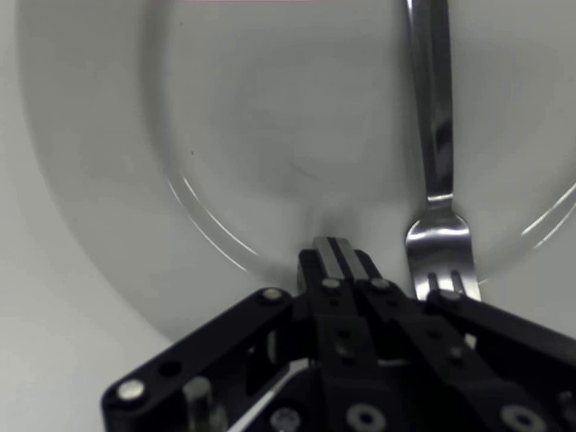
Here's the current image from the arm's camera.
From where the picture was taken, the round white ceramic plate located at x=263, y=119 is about 16cm away.
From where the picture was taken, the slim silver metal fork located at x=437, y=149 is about 17cm away.
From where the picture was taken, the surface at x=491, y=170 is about 17cm away.
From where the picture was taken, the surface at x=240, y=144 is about 16cm away.
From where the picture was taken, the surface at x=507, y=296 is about 18cm away.
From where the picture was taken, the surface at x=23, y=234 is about 17cm away.
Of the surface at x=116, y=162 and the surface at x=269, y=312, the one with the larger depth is the surface at x=116, y=162.
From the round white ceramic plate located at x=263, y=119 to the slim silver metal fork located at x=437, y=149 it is 7cm.
